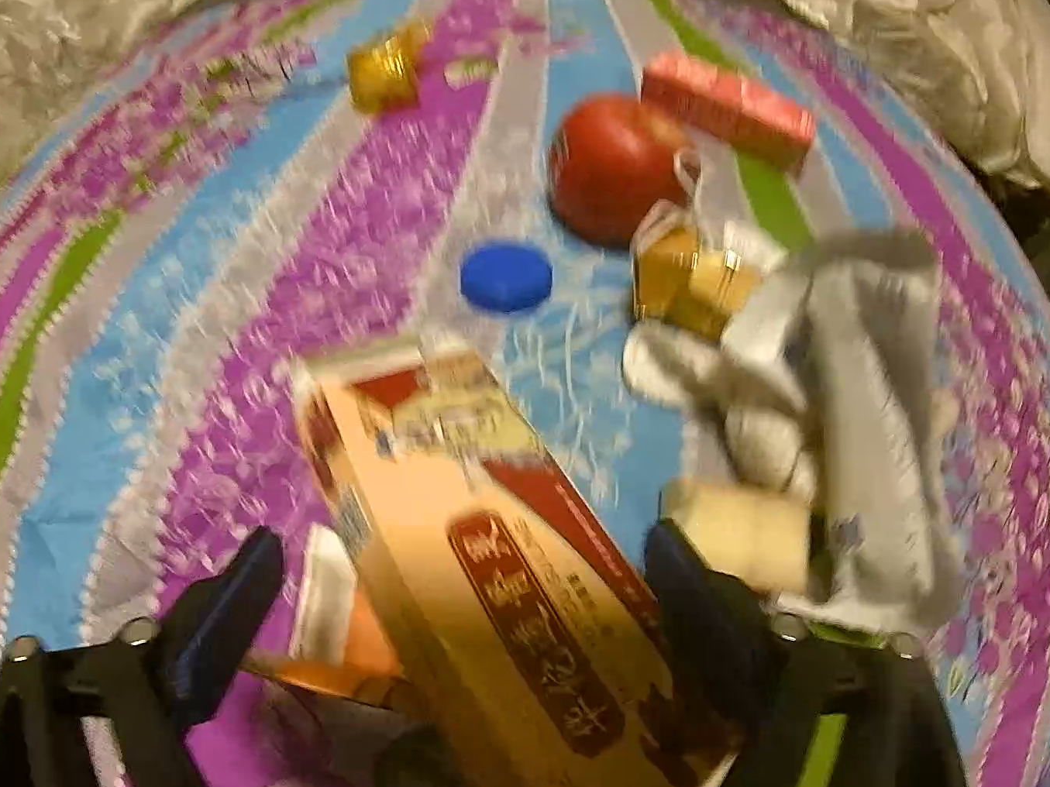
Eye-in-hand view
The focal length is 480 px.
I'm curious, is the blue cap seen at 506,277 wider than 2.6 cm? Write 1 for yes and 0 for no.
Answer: 1
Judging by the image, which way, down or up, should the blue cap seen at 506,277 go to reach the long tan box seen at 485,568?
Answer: Down.
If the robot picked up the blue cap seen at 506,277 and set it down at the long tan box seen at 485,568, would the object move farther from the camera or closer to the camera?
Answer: Closer.
